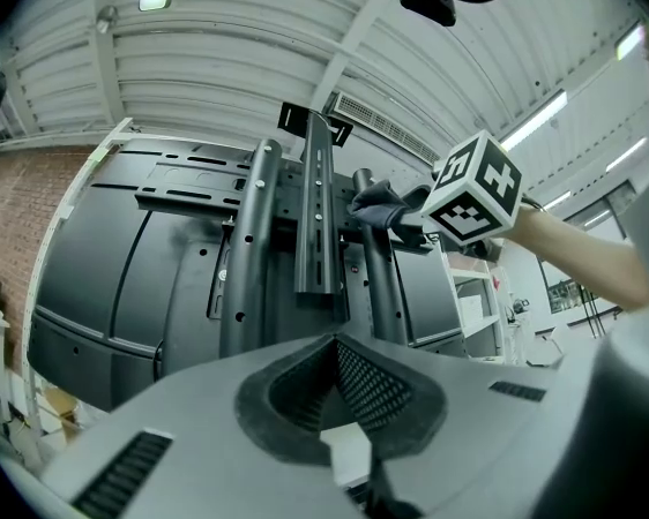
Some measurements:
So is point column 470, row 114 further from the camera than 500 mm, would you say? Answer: Yes
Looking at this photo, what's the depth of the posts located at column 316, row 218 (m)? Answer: 0.309
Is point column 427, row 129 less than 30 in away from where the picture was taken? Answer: No
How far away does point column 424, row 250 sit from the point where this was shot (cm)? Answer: 42.0
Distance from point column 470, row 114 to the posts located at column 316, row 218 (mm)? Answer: 2228
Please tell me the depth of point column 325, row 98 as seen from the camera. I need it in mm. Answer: 1053
